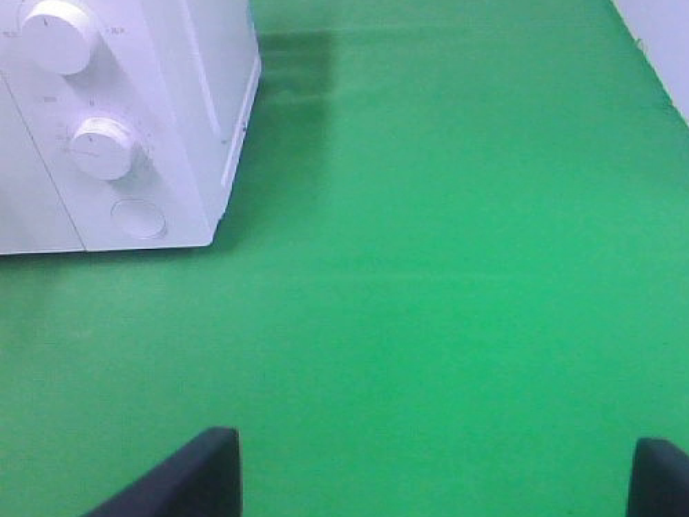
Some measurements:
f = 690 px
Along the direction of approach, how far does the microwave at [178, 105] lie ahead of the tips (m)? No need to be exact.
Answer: 0.37 m from the fingertips.
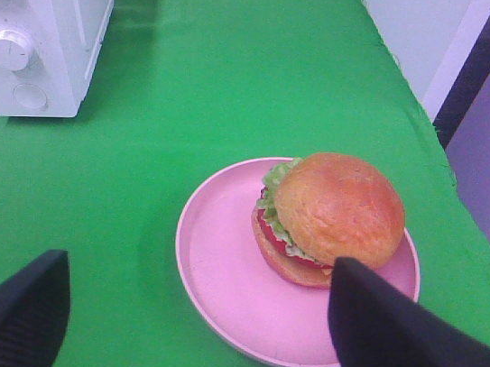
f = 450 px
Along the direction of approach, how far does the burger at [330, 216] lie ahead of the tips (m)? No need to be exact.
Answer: 0.19 m from the fingertips.
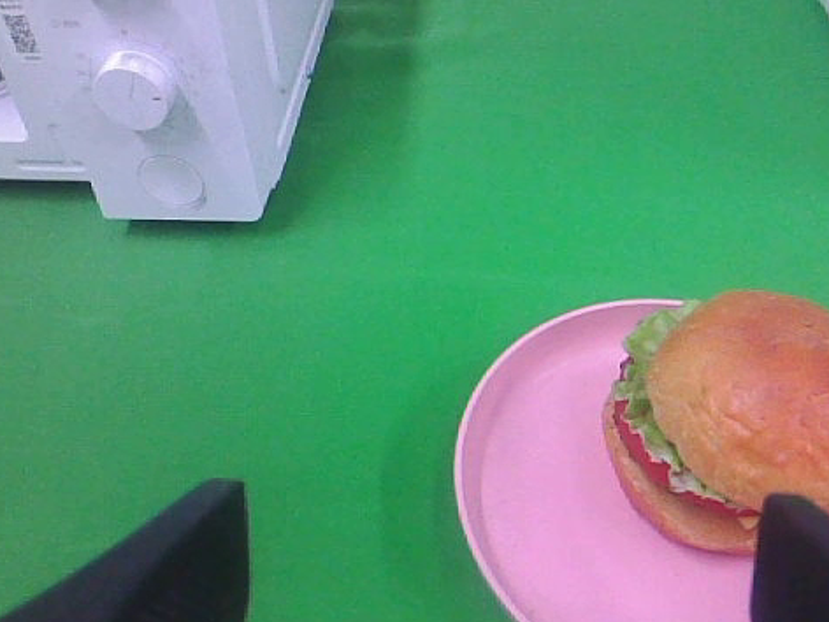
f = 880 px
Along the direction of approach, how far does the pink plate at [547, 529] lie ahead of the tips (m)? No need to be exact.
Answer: 0.22 m from the fingertips.
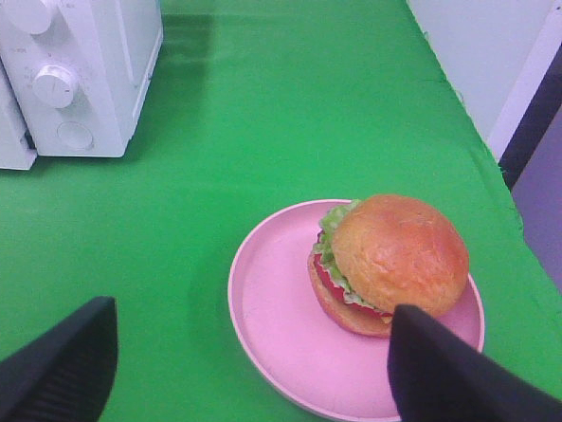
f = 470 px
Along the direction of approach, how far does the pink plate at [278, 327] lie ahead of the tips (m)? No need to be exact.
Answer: 0.22 m from the fingertips.
